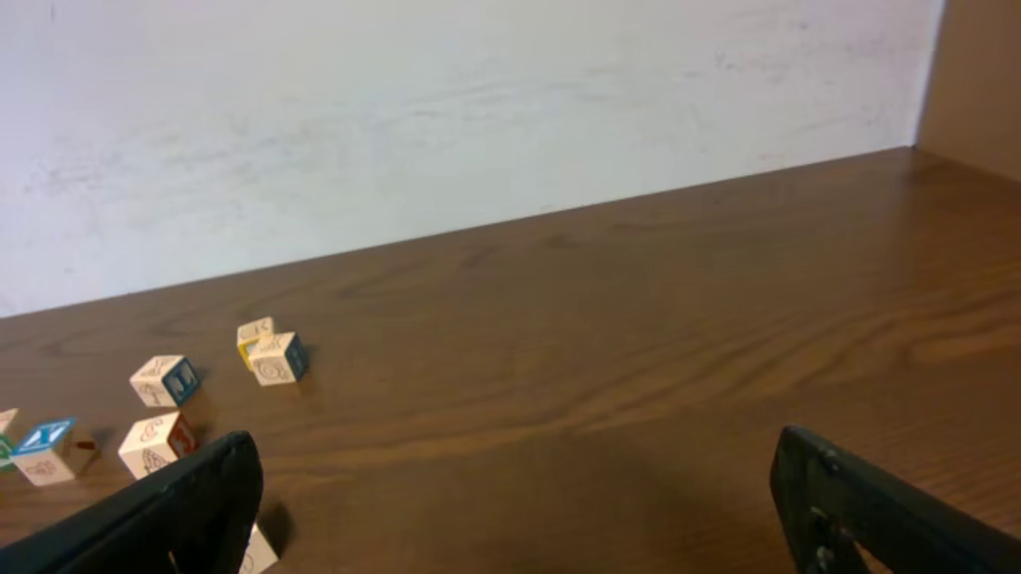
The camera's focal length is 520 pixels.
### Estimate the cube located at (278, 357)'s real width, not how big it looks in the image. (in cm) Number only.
4.0

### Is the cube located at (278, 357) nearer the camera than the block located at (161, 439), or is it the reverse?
block

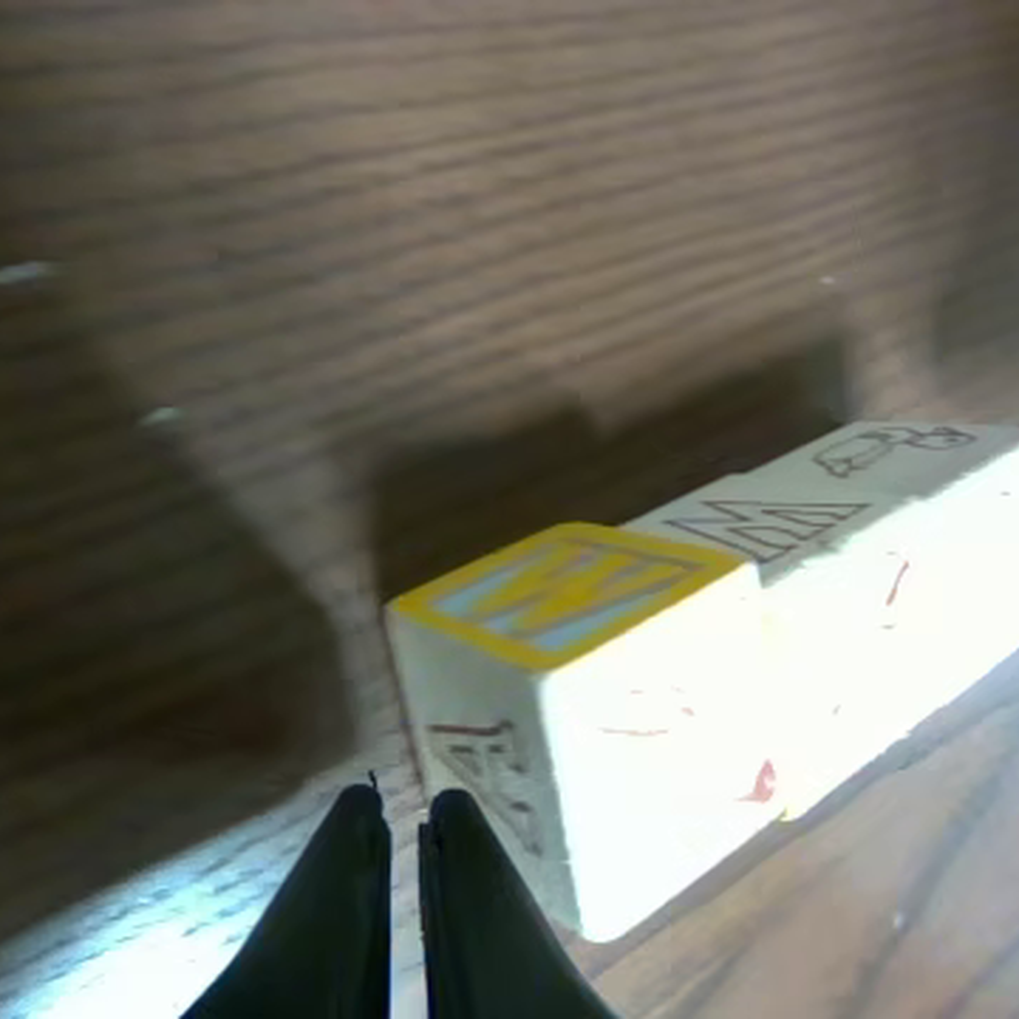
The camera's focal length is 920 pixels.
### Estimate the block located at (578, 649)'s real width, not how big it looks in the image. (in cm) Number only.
4.0

